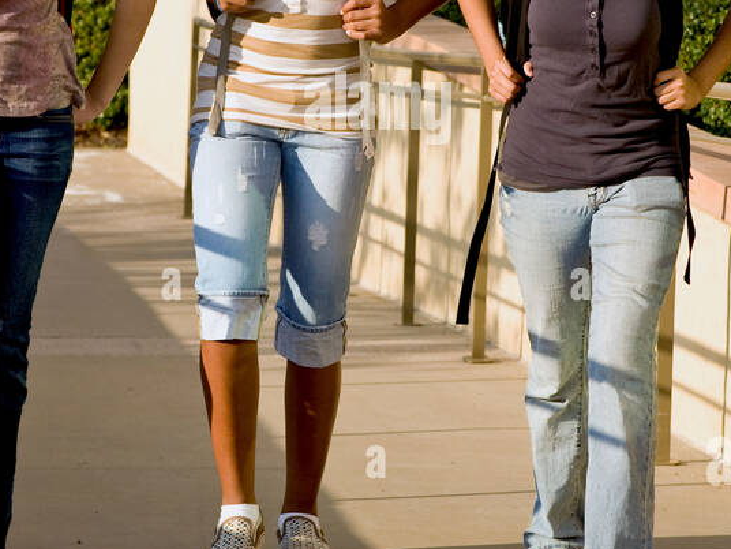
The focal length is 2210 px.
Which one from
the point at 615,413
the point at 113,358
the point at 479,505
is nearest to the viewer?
the point at 615,413

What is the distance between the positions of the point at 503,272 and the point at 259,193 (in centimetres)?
324

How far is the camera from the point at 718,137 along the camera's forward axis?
6222mm

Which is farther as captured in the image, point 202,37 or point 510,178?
point 202,37

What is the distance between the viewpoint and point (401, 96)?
8.76 metres

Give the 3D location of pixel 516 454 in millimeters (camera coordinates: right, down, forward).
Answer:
(440, 522, 6490)

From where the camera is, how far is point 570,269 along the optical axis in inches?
191

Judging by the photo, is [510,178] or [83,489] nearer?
[510,178]

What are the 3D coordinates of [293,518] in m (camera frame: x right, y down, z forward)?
(-0.17, 0.56, 5.16)

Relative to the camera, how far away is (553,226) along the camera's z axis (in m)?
4.81

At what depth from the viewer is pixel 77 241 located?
10.3 meters

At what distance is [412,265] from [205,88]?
3.45 meters

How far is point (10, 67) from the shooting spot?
453cm

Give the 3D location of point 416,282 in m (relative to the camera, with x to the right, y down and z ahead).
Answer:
(0.20, 0.03, 8.71)

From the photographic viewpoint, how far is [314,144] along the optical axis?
4872mm

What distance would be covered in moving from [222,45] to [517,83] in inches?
25.9

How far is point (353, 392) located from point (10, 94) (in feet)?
9.46

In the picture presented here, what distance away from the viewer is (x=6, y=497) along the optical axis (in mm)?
4892

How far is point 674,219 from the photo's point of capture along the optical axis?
15.5ft

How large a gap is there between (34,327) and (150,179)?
14.2 ft

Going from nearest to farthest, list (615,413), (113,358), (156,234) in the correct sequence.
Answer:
(615,413) → (113,358) → (156,234)

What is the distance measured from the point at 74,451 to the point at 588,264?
208 cm

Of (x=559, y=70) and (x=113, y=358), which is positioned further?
(x=113, y=358)
